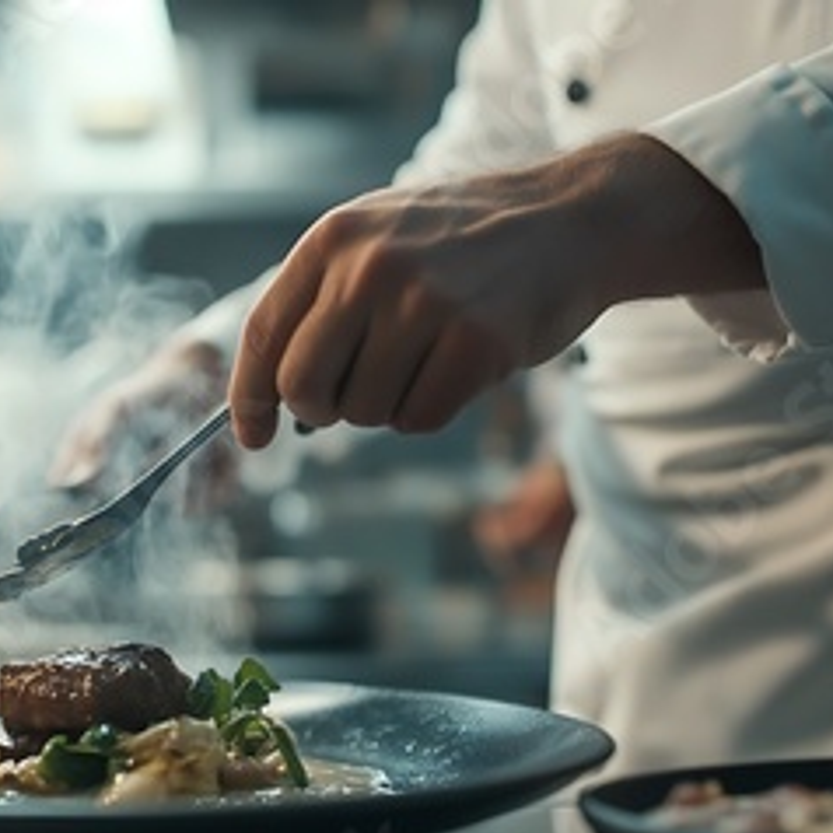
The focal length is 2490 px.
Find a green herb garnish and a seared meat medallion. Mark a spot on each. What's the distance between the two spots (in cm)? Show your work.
Green herb garnish: at (246, 715), depth ≈ 68.7 cm
Seared meat medallion: at (89, 691), depth ≈ 69.3 cm
Offset across the image ≈ 4.4 cm
Depth offset = 69.3 - 68.7 = 0.6 cm
Total distance = sqrt(offset across the image^2 + depth offset^2) = sqrt(4.4^2 + 0.6^2) = 4.4 cm
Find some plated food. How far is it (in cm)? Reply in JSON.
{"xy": [92, 736], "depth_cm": 66.5}
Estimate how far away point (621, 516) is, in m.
0.909
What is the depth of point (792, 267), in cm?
63.6
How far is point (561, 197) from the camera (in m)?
0.630
